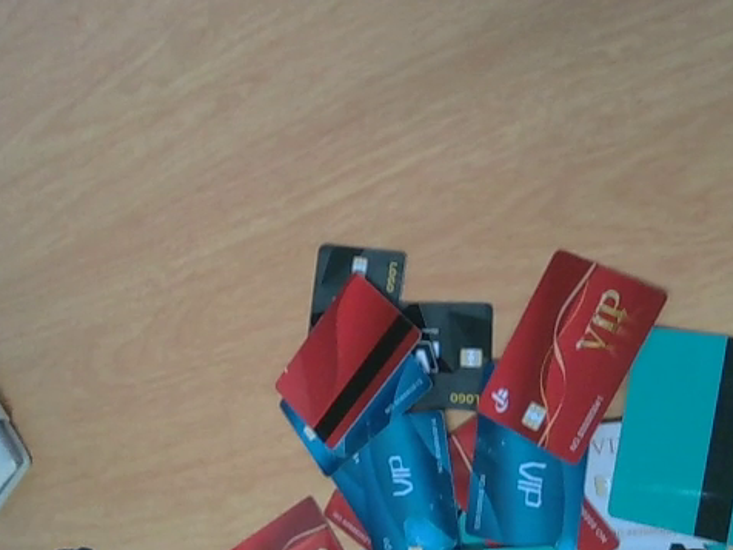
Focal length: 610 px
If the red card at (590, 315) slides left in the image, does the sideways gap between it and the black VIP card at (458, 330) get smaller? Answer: yes
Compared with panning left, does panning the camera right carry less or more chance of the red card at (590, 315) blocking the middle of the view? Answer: more
